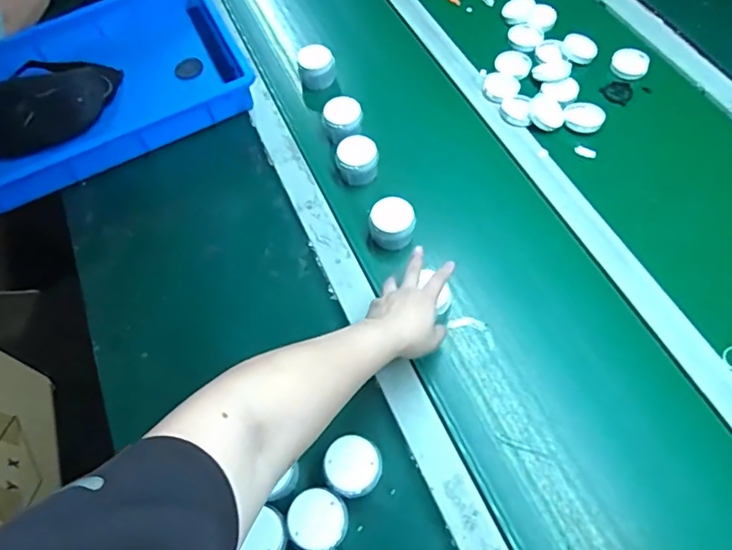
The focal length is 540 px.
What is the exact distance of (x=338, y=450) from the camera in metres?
0.621

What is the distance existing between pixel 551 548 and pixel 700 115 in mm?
737

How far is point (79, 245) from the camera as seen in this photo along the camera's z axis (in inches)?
33.71

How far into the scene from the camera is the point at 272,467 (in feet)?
1.203

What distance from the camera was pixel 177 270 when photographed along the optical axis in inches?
33.03

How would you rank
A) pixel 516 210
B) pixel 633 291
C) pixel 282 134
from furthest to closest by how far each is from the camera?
pixel 282 134 > pixel 516 210 > pixel 633 291

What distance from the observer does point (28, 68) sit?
1.024 m

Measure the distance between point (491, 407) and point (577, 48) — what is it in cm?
67.7

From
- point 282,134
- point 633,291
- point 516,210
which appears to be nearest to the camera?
point 633,291

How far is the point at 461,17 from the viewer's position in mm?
1062

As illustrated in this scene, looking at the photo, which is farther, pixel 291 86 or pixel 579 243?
pixel 291 86

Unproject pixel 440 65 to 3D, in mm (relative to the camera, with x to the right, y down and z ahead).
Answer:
(136, -382, 984)

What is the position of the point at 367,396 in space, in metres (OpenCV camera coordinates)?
(0.002, 0.159, 0.708)

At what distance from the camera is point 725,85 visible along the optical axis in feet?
2.993

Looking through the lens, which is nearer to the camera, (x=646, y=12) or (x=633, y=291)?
(x=633, y=291)

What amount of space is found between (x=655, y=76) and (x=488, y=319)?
0.553 m

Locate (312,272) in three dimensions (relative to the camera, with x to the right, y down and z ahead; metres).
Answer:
(-0.078, -0.004, 0.792)

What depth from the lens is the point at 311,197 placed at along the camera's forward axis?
86.5 centimetres

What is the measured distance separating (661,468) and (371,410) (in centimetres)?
34.3

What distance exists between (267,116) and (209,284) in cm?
33.5

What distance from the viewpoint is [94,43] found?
1.056 meters

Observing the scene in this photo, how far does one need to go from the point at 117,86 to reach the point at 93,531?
0.975 m

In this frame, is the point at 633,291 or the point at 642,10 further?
the point at 642,10
